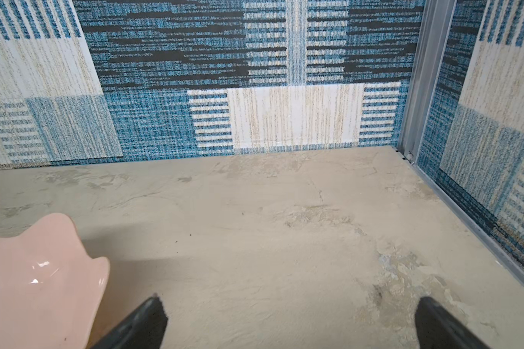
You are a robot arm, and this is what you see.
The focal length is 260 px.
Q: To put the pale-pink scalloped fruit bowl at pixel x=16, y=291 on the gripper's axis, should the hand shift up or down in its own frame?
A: down
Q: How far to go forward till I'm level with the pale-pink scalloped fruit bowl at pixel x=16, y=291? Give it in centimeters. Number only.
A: 9.4
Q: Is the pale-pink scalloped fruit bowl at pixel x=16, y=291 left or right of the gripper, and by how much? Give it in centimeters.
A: left: 23.4
